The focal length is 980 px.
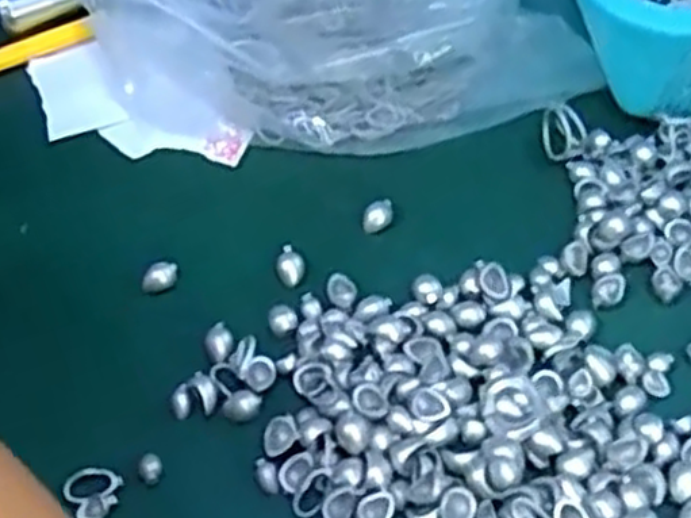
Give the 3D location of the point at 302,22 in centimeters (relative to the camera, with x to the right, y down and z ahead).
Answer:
(-1.7, -9.2, 38.0)

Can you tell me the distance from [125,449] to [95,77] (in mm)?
174

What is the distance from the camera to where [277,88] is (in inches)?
15.05

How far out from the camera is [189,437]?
0.310 meters

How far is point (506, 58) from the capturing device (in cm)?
38.7

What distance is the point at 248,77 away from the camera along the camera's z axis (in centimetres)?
38.0

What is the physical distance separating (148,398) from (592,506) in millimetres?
141

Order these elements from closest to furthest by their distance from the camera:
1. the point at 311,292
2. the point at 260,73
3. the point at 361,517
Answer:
the point at 361,517 → the point at 311,292 → the point at 260,73

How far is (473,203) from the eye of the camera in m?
0.368

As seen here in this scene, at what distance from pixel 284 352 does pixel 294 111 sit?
0.108 m

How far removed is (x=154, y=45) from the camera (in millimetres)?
383

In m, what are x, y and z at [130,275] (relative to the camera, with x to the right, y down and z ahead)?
(-0.076, 0.006, 0.347)

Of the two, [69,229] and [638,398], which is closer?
[638,398]

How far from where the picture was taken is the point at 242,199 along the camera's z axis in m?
0.367

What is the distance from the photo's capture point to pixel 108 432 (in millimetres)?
308

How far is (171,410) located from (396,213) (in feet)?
0.362

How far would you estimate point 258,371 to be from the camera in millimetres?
316

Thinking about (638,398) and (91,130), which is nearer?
(638,398)

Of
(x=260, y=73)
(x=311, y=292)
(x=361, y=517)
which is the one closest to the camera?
(x=361, y=517)

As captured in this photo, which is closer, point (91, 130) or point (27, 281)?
point (27, 281)

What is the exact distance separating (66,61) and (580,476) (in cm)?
27.3

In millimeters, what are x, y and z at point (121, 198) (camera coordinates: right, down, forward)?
(-86, -23, 372)

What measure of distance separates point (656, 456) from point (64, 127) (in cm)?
25.3
